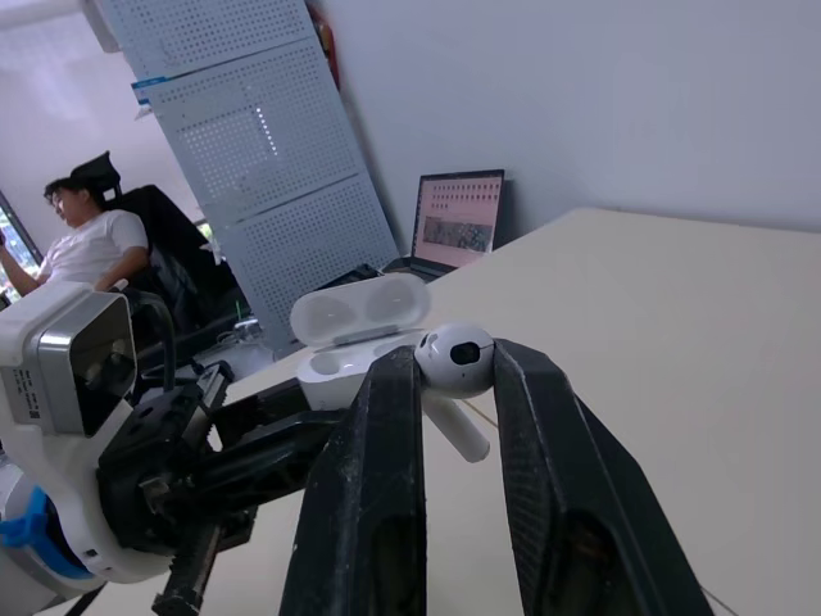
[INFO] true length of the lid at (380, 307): 5 centimeters
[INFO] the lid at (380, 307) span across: 2 centimeters
